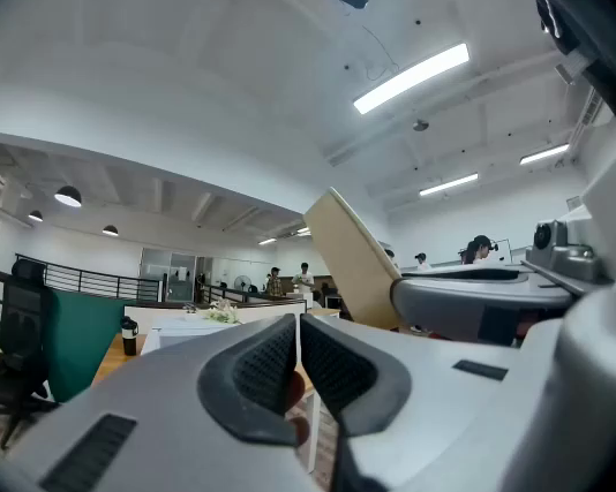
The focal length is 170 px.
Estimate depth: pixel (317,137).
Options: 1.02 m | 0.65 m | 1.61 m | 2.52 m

2.52 m

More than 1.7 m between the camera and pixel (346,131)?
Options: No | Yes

Yes

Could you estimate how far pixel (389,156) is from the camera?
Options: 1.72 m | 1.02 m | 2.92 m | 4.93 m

2.92 m

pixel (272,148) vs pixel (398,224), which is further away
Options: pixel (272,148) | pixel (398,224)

pixel (398,224)

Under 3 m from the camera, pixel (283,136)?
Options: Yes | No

Yes

